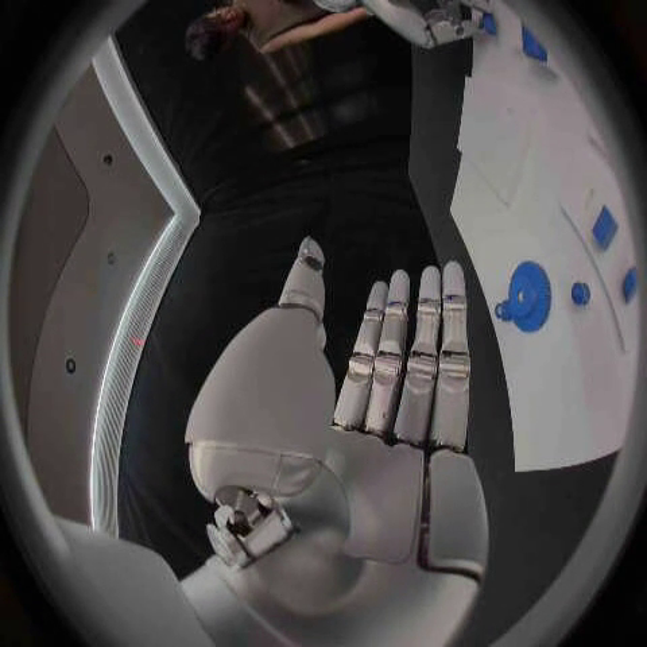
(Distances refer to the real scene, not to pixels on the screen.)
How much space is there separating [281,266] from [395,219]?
0.63 meters

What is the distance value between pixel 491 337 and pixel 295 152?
4.467 feet

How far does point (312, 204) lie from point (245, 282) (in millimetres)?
551

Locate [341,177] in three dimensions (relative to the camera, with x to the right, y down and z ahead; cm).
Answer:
(10.6, -78.1, 107.7)

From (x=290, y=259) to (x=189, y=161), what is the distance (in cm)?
127.6

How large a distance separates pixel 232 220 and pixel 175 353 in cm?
90.1

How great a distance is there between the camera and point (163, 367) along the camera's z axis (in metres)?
0.94

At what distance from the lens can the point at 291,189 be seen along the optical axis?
46.28 inches

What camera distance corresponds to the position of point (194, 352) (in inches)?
35.46

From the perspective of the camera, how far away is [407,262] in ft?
2.45

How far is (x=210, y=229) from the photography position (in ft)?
4.35

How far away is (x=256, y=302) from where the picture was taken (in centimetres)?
88.8

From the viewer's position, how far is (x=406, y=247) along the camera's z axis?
30.44 inches

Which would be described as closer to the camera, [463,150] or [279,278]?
[463,150]

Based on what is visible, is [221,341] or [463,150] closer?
[463,150]

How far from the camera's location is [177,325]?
1029 millimetres

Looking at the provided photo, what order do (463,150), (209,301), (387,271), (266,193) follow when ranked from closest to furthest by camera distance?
(463,150)
(387,271)
(209,301)
(266,193)

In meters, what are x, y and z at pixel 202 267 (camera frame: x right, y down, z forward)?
(-0.906, -0.333, 1.158)

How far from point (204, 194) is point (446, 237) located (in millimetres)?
1914

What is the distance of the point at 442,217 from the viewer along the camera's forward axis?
13.46 inches

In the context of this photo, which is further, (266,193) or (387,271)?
(266,193)

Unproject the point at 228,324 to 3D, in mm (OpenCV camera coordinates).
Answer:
(-514, 1, 895)

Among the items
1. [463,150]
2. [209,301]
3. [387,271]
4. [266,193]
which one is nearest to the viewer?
[463,150]
